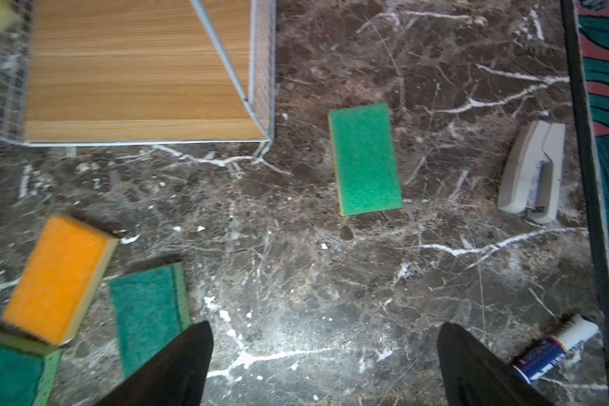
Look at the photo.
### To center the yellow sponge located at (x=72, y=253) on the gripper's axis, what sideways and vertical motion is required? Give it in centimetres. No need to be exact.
In the tool frame, pointing the fingers straight at the yellow sponge located at (x=72, y=253) calls for a shift of 28 centimetres to the left and 8 centimetres down.

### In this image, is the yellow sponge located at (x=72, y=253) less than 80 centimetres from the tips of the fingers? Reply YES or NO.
YES

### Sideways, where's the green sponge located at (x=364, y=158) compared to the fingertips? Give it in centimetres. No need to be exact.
The sideways correction needed to align the end effector with the green sponge located at (x=364, y=158) is 5 centimetres to the right.

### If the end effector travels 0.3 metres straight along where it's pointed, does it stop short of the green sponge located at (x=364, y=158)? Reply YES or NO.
NO

